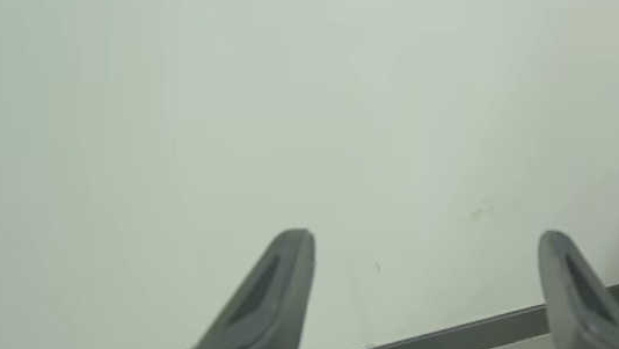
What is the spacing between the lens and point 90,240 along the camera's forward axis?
593mm

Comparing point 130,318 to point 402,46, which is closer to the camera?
point 402,46

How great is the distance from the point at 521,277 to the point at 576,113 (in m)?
0.221

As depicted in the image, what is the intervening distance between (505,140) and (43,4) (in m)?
0.433

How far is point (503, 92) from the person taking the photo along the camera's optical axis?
55.9cm

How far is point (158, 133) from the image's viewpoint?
55.0 cm

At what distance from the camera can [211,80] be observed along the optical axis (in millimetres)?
532

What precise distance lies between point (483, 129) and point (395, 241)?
0.524 ft

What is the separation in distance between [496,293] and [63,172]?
1.625 ft

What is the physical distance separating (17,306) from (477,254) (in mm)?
494

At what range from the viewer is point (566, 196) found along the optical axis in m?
0.622

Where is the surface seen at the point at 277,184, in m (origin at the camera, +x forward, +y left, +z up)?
(0.585, 0.030, -0.011)

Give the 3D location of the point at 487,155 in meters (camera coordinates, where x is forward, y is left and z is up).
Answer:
(0.590, -0.191, 0.021)

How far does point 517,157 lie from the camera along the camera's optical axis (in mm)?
594

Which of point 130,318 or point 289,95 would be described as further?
point 130,318

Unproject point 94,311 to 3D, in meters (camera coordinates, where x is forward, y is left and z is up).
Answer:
(0.631, 0.223, -0.145)

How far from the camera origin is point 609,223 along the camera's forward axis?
0.648m

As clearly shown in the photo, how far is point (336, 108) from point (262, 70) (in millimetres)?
77

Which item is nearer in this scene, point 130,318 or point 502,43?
point 502,43

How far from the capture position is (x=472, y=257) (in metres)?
0.651

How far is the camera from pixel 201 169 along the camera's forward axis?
22.42 inches
